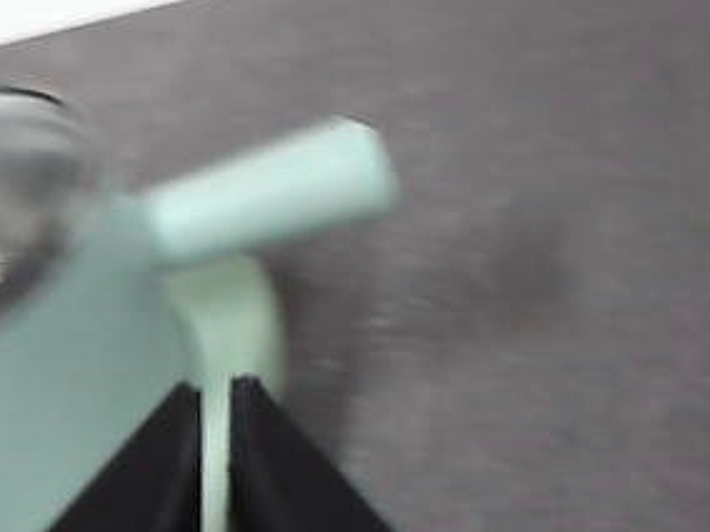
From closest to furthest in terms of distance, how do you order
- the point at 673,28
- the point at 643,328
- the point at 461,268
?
the point at 643,328 → the point at 461,268 → the point at 673,28

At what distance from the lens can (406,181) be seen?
0.529m

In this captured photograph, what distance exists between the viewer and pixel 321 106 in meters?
0.606

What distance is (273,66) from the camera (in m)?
0.661

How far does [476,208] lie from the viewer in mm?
498

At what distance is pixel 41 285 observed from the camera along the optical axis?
0.302 metres

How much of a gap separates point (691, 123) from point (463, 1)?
193 mm

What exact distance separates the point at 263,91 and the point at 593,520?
34.8cm

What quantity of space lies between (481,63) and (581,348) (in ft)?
0.726

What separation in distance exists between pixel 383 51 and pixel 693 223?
23.7 centimetres

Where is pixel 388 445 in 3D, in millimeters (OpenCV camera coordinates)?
(11, 62, 407)

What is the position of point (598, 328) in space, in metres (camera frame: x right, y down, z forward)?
(0.086, 0.022, 0.425)

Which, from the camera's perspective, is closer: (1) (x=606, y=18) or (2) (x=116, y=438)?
(2) (x=116, y=438)

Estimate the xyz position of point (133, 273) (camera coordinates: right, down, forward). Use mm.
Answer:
(-67, 3, 339)

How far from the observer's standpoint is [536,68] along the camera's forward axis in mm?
574

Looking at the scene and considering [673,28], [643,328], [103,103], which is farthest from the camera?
[103,103]

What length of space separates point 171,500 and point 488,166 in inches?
17.22

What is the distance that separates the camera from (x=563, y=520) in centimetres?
36.6

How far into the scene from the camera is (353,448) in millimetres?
411

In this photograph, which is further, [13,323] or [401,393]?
[401,393]

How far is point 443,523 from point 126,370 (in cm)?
11.5

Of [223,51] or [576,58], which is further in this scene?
[223,51]

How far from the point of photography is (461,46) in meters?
0.614
